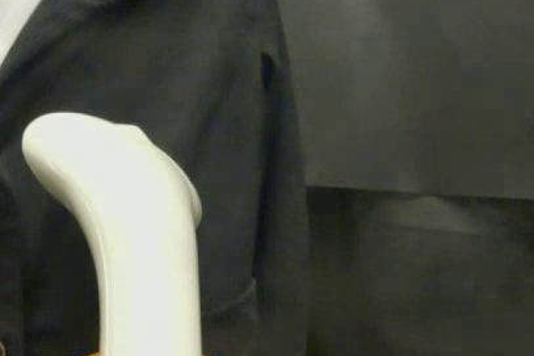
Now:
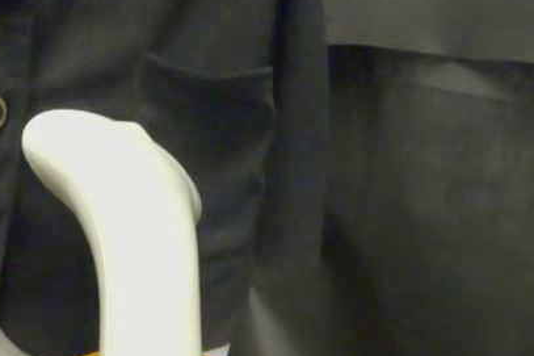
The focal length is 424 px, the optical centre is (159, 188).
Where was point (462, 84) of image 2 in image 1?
[437, 221]
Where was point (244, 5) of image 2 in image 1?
[231, 231]
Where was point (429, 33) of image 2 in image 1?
[406, 171]
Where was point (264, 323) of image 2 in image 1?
out of view
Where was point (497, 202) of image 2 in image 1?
[473, 328]
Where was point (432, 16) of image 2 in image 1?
[408, 150]
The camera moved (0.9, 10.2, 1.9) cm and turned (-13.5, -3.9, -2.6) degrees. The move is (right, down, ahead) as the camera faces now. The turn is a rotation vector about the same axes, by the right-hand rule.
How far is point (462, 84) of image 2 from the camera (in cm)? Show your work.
Match in image 1: (437, 221)
Lens distortion: too large to triangulate
Estimated depth ≈ 39.1 cm
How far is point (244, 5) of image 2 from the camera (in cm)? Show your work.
Match in image 1: (231, 231)
Lens distortion: too large to triangulate
Estimated depth ≈ 23.6 cm
